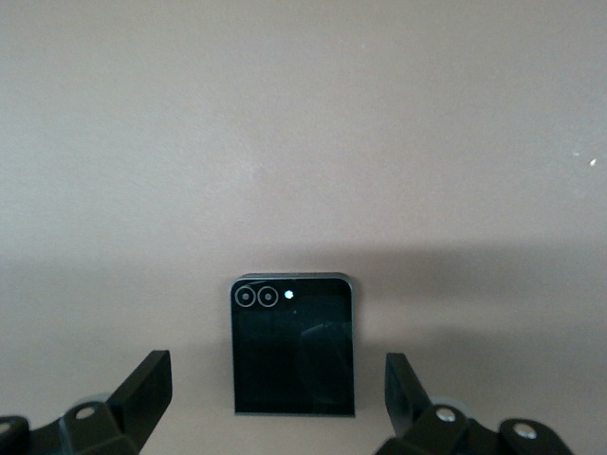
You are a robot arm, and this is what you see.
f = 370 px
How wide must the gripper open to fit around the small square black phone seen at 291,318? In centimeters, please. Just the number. 7.2
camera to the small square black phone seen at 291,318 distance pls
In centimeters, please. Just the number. 22.0
